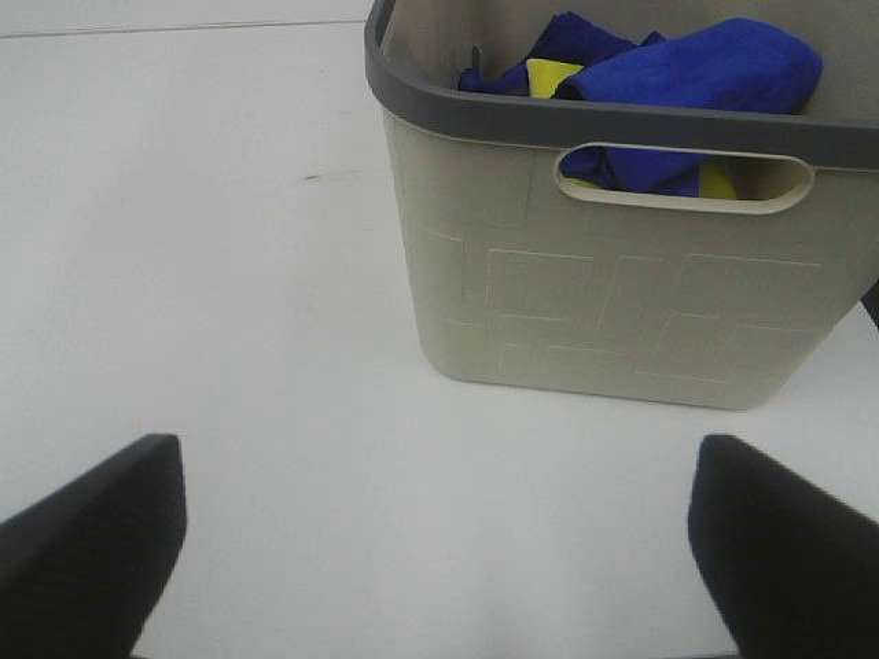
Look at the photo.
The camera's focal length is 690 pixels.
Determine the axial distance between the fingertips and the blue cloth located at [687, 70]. Approx. 13.0 in
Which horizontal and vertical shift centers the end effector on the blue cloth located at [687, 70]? 6.1 in to the right; 2.2 in up
